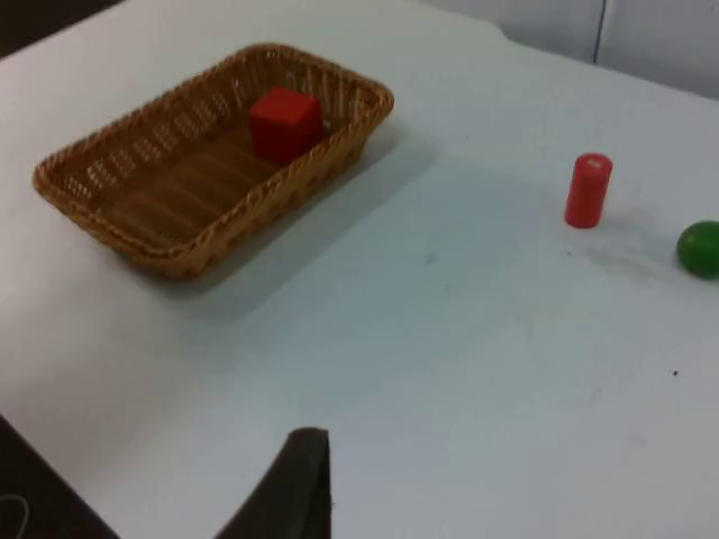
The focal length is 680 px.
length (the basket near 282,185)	29.4 cm.
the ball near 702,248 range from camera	51.6 cm.
